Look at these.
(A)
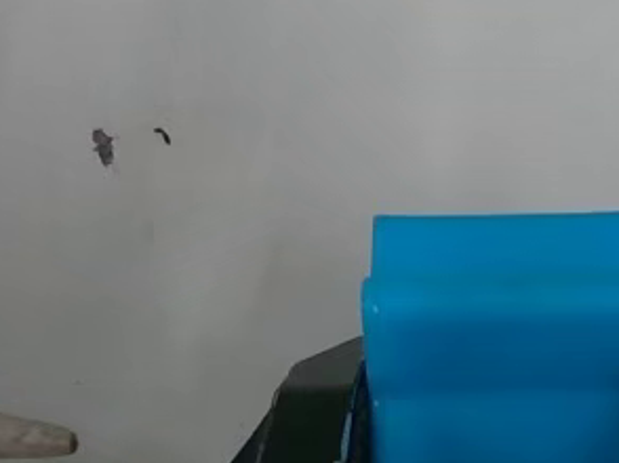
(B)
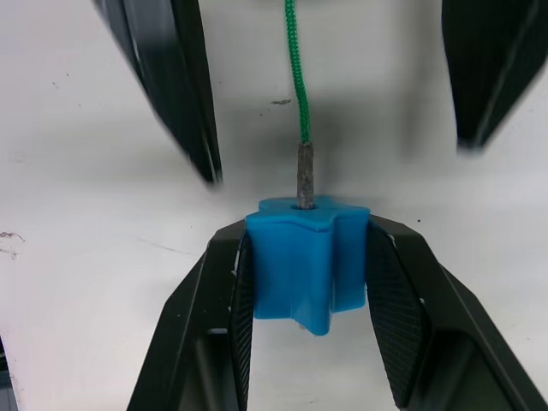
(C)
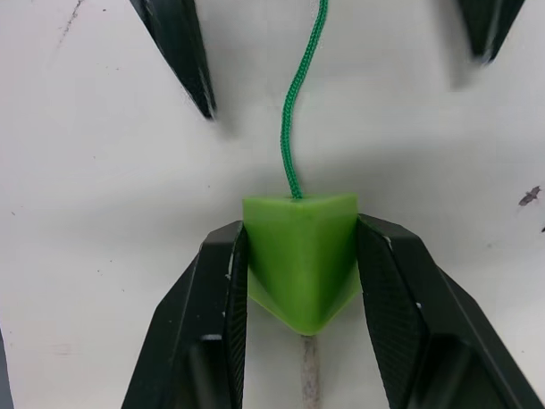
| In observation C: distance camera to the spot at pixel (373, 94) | 11 centimetres |
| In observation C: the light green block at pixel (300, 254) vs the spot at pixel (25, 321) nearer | the light green block at pixel (300, 254) |
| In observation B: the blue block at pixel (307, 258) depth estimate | 8 centimetres |
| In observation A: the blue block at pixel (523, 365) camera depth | 8 centimetres |
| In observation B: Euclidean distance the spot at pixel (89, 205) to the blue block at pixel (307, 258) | 7 centimetres |
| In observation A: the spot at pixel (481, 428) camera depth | 8 centimetres |
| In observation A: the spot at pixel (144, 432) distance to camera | 10 centimetres |
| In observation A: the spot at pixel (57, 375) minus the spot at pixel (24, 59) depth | -4 centimetres |
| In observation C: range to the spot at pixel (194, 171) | 11 centimetres |
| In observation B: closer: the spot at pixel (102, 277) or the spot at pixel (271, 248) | the spot at pixel (271, 248) |
